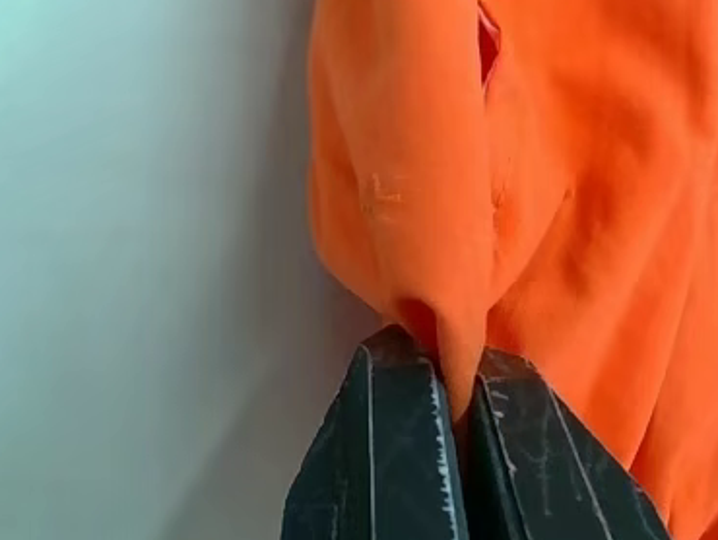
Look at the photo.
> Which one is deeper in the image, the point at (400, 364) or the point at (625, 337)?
the point at (625, 337)
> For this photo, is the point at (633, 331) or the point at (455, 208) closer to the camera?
the point at (455, 208)
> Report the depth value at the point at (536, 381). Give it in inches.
3.0 inches
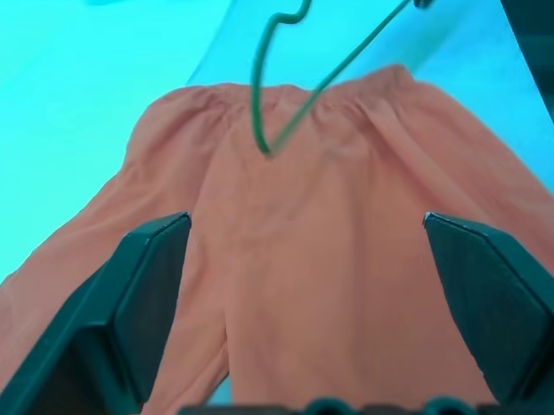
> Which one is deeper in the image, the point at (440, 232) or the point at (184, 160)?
the point at (184, 160)
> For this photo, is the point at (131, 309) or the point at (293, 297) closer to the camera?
the point at (131, 309)
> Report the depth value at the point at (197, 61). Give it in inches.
19.8 inches
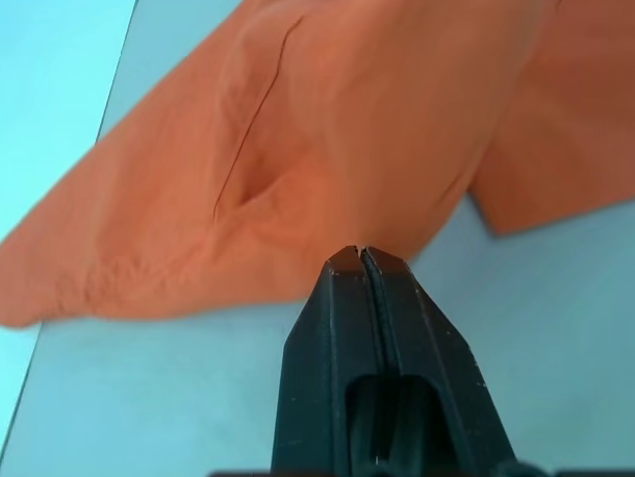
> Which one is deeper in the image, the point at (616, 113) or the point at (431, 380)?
the point at (616, 113)
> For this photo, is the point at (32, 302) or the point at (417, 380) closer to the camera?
the point at (417, 380)
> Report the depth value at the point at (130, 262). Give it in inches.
7.3 inches
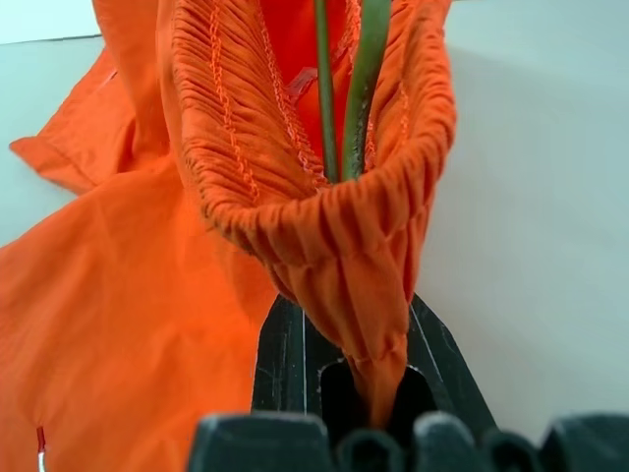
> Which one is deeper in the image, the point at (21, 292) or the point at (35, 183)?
the point at (35, 183)
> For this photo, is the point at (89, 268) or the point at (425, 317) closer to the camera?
the point at (425, 317)
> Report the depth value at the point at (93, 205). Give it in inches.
7.9 inches
